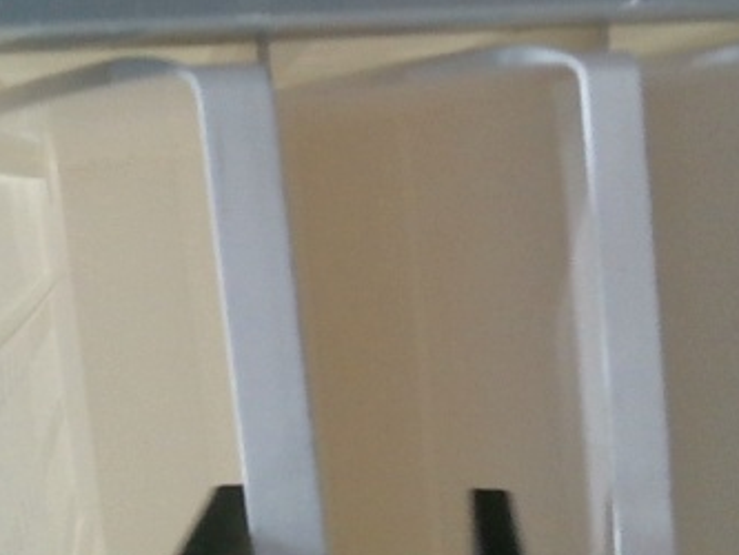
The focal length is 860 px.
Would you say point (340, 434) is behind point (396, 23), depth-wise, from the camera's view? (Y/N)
Y
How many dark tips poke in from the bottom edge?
Two dark tips poke in from the bottom edge.
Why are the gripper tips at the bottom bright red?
They aren't red; the tips at the bottom edge are black.
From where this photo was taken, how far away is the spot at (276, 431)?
141 mm
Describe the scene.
A close, slightly blurry view shows pale grey upright bars with rounded top corners, set in front of beige panels. A grey horizontal strip runs along the top, and two dark gripper tips show at the bottom edge.
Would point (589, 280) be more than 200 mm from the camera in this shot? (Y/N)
N
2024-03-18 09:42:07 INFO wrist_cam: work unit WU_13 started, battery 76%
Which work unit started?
The work unit that started is WU_13.
